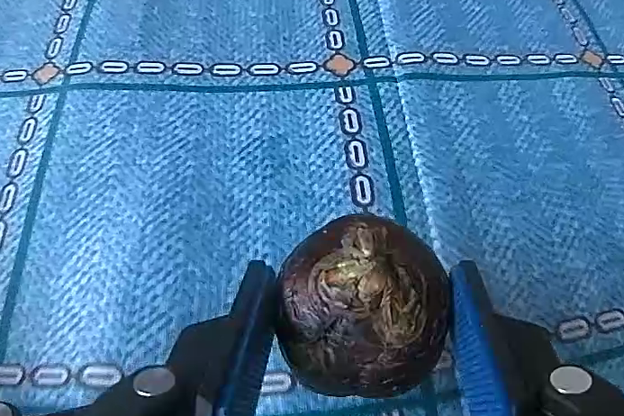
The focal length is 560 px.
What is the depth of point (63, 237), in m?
0.159
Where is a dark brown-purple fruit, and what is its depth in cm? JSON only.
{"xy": [364, 306], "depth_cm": 10.5}
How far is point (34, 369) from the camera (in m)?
0.128
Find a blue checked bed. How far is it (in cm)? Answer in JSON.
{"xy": [202, 126], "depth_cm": 19.9}
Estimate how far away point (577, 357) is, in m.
0.153
